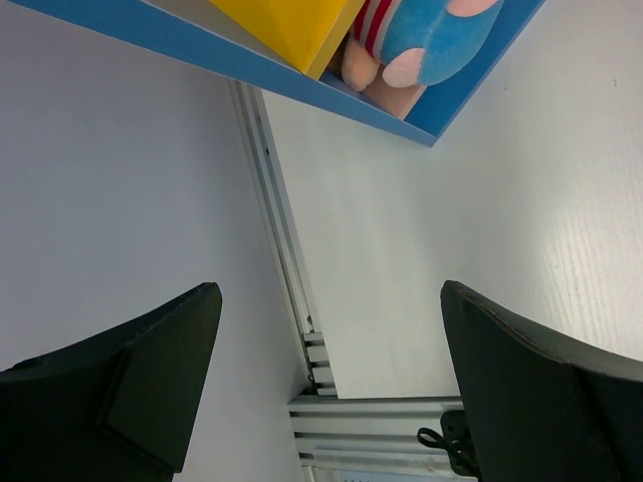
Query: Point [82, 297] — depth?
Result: Close to 34.6 cm.
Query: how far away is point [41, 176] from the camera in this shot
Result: Its depth is about 33.7 cm.
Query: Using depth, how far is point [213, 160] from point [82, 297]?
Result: Close to 24.1 cm.
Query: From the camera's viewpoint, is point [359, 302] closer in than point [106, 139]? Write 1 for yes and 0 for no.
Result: 0
